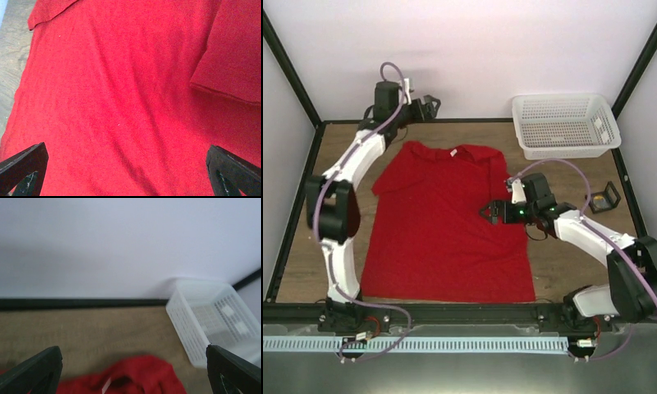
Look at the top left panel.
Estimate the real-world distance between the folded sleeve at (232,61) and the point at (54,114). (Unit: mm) 277 mm
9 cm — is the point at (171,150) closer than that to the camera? nope
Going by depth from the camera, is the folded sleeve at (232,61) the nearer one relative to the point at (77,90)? yep
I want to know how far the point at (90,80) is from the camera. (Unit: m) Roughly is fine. 0.25 m
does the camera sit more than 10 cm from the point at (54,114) yep
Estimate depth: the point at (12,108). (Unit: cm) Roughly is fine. 39 cm
